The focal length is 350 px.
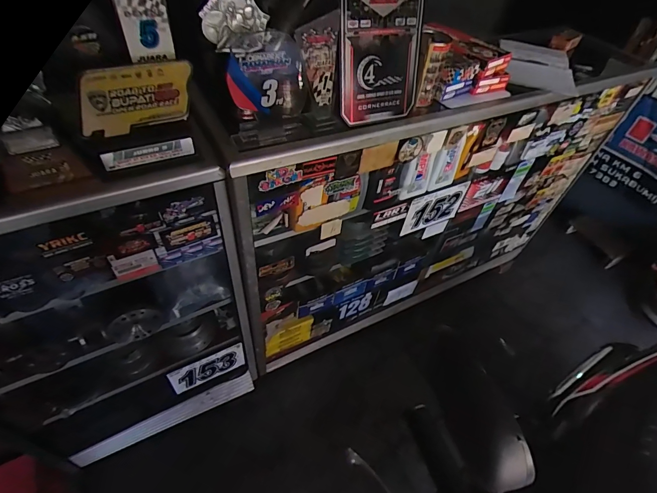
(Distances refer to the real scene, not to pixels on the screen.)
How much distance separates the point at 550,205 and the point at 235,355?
145.9cm

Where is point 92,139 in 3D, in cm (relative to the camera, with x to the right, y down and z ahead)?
(-40.0, -18.2, 60.1)

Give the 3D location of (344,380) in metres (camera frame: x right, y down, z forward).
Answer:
(0.063, 0.525, 1.389)

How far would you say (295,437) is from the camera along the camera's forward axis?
130.5cm

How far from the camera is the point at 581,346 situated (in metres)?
1.444

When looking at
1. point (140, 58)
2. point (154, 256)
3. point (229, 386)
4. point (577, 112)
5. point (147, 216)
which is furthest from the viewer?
point (229, 386)

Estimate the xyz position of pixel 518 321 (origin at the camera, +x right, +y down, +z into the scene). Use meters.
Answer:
(0.884, 0.350, 1.648)

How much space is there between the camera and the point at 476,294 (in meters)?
1.725

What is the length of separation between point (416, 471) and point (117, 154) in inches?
48.34

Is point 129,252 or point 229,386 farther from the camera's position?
point 229,386

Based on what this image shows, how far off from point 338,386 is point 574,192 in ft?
5.757

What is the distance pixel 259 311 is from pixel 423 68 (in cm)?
76.4

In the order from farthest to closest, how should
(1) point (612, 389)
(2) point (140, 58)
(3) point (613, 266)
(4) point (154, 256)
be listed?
(3) point (613, 266)
(1) point (612, 389)
(4) point (154, 256)
(2) point (140, 58)

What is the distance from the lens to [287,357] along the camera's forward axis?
1388 mm

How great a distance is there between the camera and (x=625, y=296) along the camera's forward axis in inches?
71.80

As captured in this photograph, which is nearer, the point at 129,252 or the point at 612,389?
the point at 129,252

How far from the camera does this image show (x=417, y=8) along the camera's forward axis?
0.689 m

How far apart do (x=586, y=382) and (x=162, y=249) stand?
106.2 centimetres

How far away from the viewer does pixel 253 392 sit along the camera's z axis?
4.459 ft

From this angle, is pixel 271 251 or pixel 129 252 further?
pixel 271 251

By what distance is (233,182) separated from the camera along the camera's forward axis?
0.666 metres

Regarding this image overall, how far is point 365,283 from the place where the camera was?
1252 millimetres

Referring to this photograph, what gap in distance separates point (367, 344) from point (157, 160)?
42.43 inches
